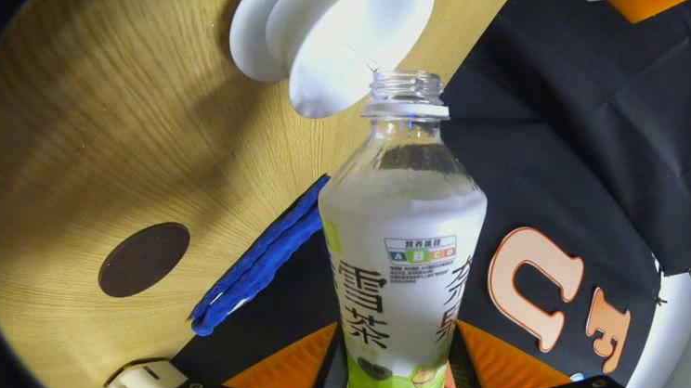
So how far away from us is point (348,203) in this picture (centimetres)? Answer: 8
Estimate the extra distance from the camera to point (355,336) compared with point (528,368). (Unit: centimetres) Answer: 4
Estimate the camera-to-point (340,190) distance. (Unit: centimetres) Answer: 9
